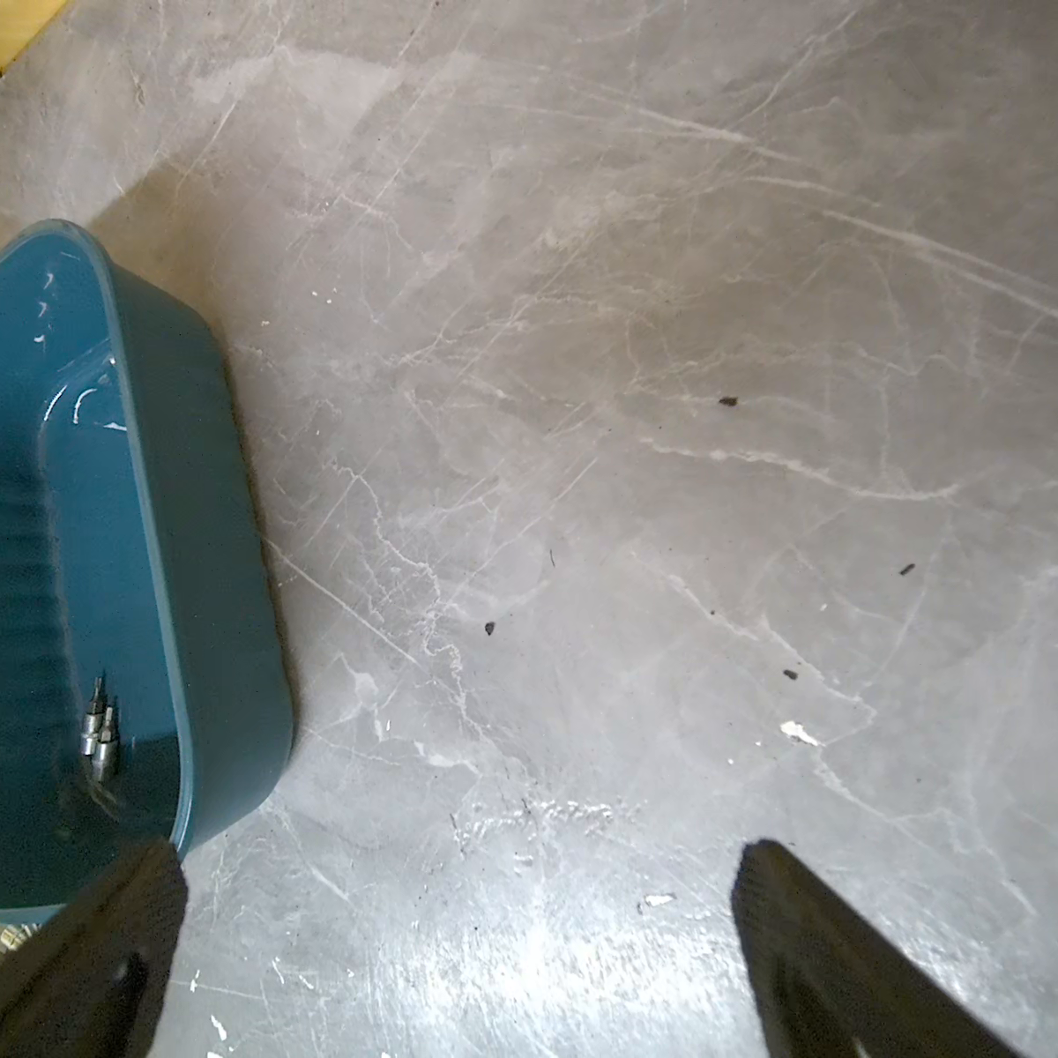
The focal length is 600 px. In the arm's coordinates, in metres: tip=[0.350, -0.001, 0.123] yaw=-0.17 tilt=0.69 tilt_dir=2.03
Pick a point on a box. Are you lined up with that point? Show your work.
Box: pixel (224, 548)
Where the gripper would land if lowered vertically: (601, 718)
Gap right in the image ≈ -0.139 m
Gap up in the image ≈ 0.053 m
Image right, in the arm's axes = (cos(yaw), sin(yaw)) = (cos(-0.17), sin(-0.17)) = (0.986, -0.169)
Image up, in the arm's axes = (-sin(yaw), cos(yaw)) = (0.169, 0.986)
Move = gap right × image right + gap up × image up = -0.139 × (0.986, -0.169) + 0.053 × (0.169, 0.986) = (-0.128, 0.076) m
Goal = tip + move = (0.350, -0.001) + (-0.128, 0.076) = (0.222, 0.075) m
Distance to move = √((-0.128)² + 0.076²) = 0.149 m
Lined up (within 0.02 m)? 0.149 ≥ 0.02, so no
